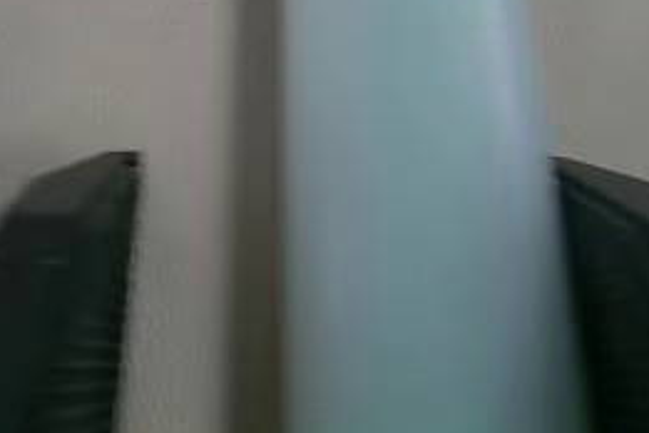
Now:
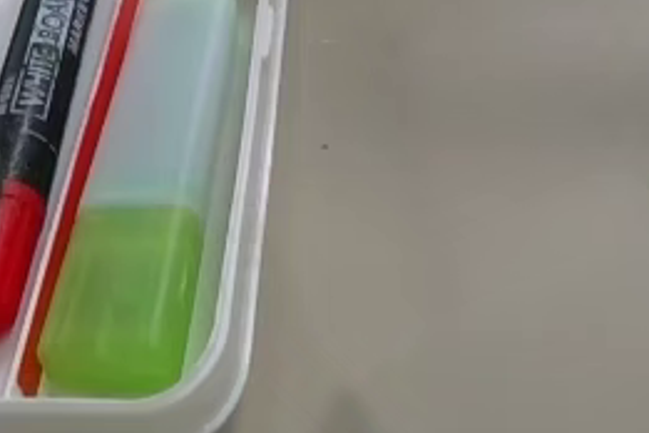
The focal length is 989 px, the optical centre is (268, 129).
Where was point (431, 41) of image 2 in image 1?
out of view
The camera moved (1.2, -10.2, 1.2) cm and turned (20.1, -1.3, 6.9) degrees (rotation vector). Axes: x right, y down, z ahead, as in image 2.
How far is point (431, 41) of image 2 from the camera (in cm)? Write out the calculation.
Match in image 1: out of view, so can't triangulate
Estimated depth ≈ 24.7 cm
